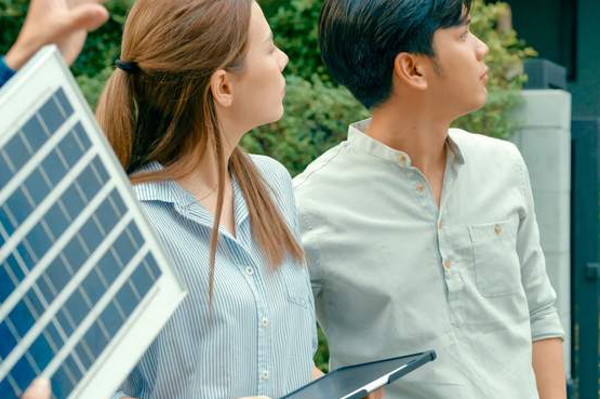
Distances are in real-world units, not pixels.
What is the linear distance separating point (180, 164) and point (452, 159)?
28.7 inches

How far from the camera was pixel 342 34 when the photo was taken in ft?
8.48

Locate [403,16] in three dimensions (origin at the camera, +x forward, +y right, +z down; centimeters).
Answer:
(250, 23, -41)

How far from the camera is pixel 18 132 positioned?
4.14ft

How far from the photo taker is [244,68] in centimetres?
216

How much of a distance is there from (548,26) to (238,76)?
974cm

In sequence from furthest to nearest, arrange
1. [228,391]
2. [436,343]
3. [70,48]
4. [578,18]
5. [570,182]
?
1. [578,18]
2. [570,182]
3. [436,343]
4. [228,391]
5. [70,48]

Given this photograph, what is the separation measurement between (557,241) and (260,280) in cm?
298

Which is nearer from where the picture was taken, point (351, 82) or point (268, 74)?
point (268, 74)

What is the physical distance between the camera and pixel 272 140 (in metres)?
4.72

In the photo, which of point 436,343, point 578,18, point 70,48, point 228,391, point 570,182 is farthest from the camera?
point 578,18

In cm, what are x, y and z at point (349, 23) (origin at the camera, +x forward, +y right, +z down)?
(256, 11, -40)

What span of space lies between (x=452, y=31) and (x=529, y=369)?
773mm

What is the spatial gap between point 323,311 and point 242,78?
24.5 inches

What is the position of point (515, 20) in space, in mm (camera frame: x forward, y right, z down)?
(11430, 2191, -1830)

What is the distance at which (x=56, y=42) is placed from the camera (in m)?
1.35

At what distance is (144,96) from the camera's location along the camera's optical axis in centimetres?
218

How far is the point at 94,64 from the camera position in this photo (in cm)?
640

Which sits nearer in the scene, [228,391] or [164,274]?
[164,274]

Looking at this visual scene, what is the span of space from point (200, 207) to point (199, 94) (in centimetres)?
22

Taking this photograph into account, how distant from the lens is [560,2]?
11.4m

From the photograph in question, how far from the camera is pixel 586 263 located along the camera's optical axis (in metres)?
5.27
